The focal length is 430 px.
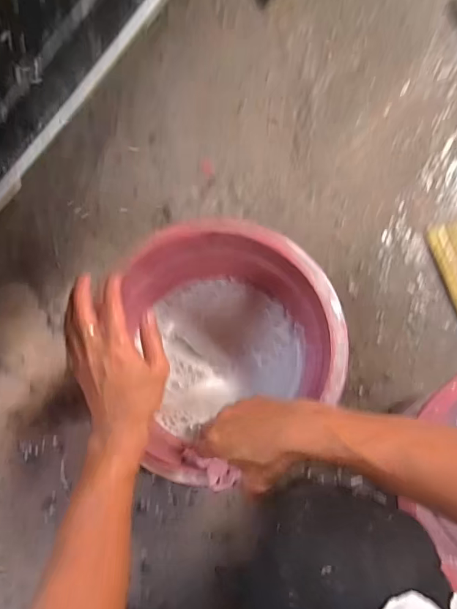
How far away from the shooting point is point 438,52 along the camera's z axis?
0.758 m

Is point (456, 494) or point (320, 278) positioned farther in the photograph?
point (320, 278)

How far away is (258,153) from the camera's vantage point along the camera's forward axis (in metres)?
0.741

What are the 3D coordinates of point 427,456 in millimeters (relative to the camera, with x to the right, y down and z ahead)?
(144, 112, 318)

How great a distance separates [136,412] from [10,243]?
0.489 metres

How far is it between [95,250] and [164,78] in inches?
12.23

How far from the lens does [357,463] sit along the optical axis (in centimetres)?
33.7

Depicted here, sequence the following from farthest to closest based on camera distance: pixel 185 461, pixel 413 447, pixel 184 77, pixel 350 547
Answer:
pixel 184 77, pixel 185 461, pixel 413 447, pixel 350 547

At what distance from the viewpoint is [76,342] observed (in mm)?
404

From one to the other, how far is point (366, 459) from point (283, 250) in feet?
0.752

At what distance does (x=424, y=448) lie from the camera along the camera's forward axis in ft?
1.051

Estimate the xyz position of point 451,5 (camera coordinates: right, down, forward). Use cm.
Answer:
(34.4, -45.9, 78.1)

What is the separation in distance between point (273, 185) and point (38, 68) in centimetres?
42.1

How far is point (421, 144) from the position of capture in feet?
2.358

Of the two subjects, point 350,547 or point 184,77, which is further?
point 184,77

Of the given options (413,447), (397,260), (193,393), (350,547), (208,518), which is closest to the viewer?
(350,547)

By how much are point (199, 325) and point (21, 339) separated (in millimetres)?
326

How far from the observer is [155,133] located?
75.9cm

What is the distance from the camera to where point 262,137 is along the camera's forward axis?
74.7 centimetres

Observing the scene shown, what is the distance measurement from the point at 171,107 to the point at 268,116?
0.160 m

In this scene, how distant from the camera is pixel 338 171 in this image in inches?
28.55

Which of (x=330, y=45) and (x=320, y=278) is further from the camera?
(x=330, y=45)

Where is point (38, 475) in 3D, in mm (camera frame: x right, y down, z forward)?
(-310, 278, 655)
